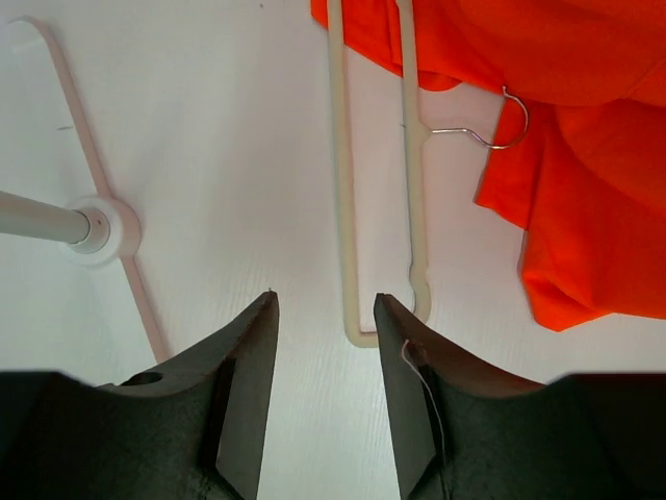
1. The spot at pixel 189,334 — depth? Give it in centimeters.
That's 34.0 centimeters.
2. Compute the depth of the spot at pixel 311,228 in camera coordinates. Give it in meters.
It's about 0.342 meters away.
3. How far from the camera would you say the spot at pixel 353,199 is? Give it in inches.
It's 13.5 inches away.
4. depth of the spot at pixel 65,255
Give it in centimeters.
Its depth is about 31.5 centimeters.
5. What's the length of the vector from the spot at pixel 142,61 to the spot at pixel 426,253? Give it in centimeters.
Roughly 30.0 centimeters in a straight line.
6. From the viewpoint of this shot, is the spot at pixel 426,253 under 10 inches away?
No
